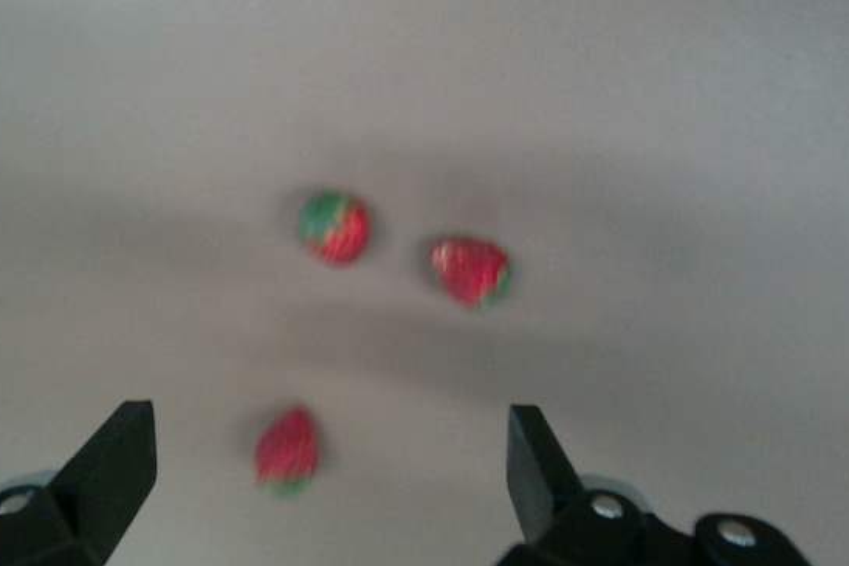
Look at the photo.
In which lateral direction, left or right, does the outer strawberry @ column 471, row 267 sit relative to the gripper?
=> right
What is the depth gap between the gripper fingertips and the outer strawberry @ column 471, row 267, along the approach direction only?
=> 102 mm
